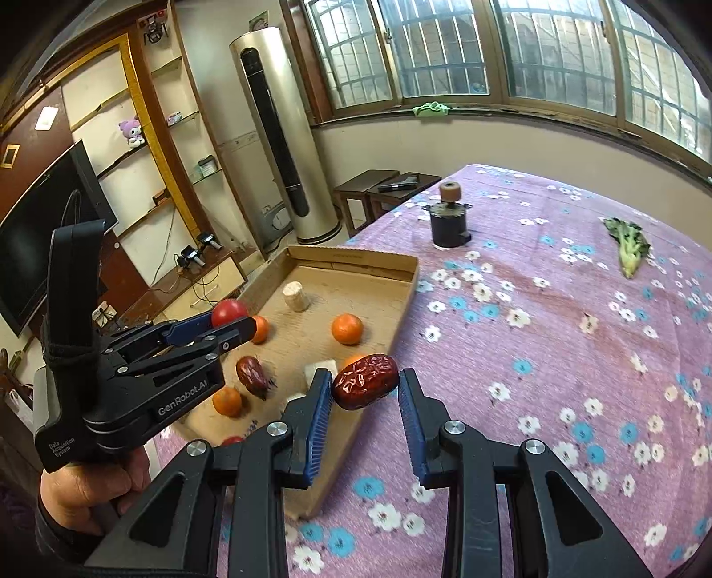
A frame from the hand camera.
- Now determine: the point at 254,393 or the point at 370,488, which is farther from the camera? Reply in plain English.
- That's the point at 254,393.
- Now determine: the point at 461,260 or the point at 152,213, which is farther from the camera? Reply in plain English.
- That's the point at 152,213.
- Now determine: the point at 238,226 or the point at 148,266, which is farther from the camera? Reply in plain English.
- That's the point at 238,226.
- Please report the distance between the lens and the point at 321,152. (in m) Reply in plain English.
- Depth: 1.91 meters.
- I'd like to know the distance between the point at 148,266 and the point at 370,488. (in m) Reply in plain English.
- They're about 2.13 meters apart.
